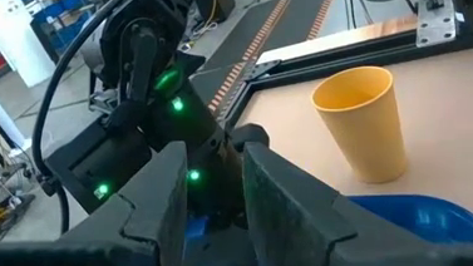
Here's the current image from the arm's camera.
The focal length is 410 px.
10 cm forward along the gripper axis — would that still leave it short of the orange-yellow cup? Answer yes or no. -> Yes.
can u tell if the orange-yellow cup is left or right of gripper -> Right.
